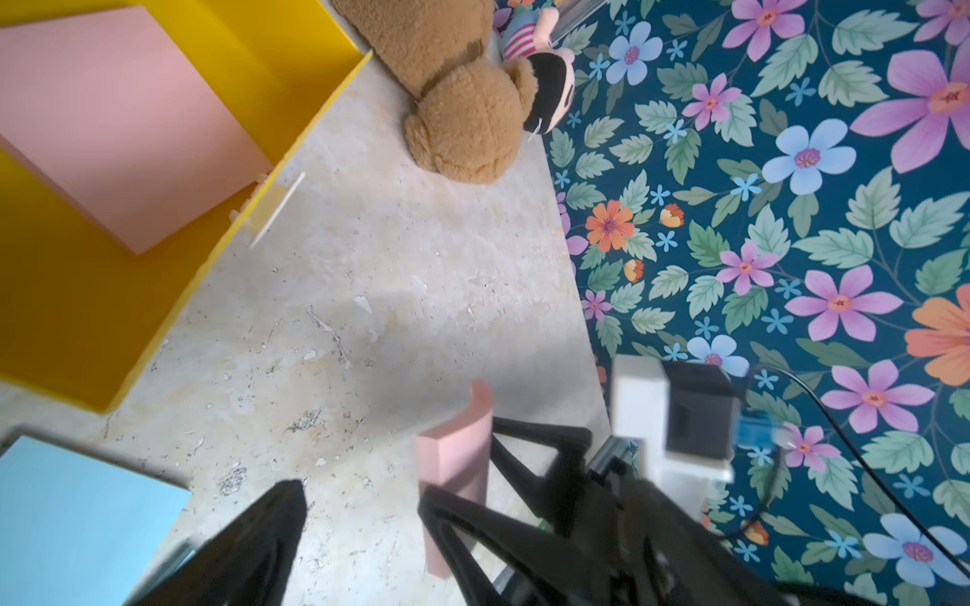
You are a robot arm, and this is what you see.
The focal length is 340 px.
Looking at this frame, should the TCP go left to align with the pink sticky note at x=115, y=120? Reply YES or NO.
YES
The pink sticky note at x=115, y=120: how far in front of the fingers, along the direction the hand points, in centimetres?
9.2 cm
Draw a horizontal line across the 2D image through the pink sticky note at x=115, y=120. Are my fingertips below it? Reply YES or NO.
YES
